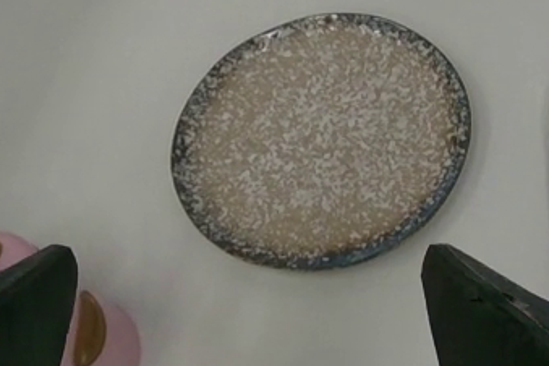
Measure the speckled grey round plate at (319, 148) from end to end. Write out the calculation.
Physical span ≈ 27.2 cm
Edges: (182, 201), (461, 85)
Apparent span = √((461 - 182)² + (201 - 85)²) = 302 px
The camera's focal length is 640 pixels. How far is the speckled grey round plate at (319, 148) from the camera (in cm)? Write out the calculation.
Depth = focal length × physical span / apparent span = 640 × 27.2 / 302 = 57.6 cm
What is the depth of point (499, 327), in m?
0.105
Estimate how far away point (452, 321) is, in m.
0.129
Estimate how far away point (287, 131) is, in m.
0.602
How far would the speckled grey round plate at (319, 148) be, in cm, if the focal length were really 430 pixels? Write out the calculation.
Depth = focal length × physical span / apparent span = 430 × 27.2 / 302 = 38.7 cm
